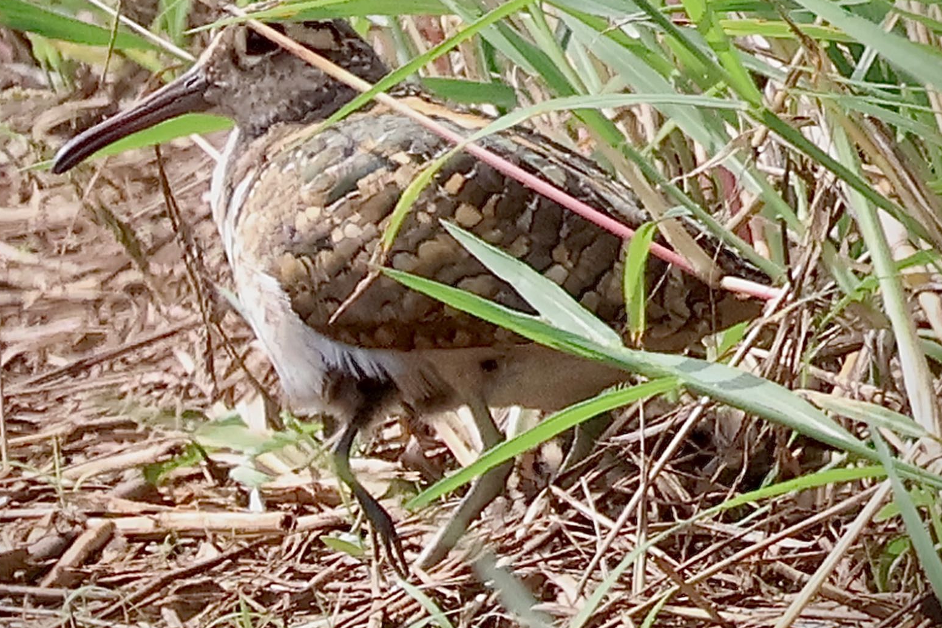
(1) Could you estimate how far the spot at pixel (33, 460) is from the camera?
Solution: ~53.5 centimeters
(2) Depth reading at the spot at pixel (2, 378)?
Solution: ~54.2 centimeters
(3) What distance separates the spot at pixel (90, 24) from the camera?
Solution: ~51.9 centimeters
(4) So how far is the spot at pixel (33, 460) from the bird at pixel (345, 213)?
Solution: ~9.8 centimeters
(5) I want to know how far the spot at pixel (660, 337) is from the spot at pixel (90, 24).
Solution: ~15.6 centimeters
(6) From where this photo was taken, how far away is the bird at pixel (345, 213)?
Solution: ~55.0 centimeters
